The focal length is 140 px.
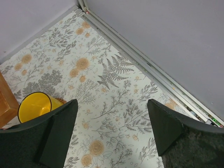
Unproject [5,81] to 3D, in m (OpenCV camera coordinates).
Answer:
(-0.372, -0.013, 0.466)

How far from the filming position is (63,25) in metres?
0.53

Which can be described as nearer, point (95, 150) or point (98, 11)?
point (95, 150)

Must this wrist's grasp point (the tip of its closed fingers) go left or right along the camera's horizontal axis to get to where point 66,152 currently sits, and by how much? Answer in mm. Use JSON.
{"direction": "left", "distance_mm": 40}

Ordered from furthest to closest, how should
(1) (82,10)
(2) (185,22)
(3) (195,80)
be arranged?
(1) (82,10) → (3) (195,80) → (2) (185,22)

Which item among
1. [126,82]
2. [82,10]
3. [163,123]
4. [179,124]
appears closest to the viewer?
[179,124]

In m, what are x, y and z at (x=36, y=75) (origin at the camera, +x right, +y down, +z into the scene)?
(-0.267, -0.034, 0.469)

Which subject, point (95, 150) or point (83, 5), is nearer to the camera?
point (95, 150)

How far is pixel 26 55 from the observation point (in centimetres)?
50.5

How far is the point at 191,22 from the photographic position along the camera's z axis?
0.25 meters

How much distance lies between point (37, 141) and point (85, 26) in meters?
0.51

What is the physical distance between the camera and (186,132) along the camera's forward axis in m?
0.07

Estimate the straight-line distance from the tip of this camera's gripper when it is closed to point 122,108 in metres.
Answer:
0.25

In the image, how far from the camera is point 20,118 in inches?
12.78

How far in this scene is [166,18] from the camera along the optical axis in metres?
0.28

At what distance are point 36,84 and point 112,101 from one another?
0.885ft

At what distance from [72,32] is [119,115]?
0.35m

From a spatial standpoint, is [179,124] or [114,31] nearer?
[179,124]

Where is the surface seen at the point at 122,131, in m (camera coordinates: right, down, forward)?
(0.026, 0.125, 0.372)

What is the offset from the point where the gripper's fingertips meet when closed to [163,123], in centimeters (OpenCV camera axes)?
(4.0, 1.0, -4.5)

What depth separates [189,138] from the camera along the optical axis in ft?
0.23

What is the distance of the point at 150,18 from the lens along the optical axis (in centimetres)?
31.9

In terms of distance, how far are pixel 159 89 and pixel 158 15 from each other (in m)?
0.20

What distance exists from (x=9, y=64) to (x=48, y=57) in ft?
0.51

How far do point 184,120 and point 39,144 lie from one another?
0.09 metres

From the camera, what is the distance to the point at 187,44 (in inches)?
11.32

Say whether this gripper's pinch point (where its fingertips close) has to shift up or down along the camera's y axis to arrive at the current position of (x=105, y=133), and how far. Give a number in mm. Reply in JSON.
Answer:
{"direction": "down", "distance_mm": 113}
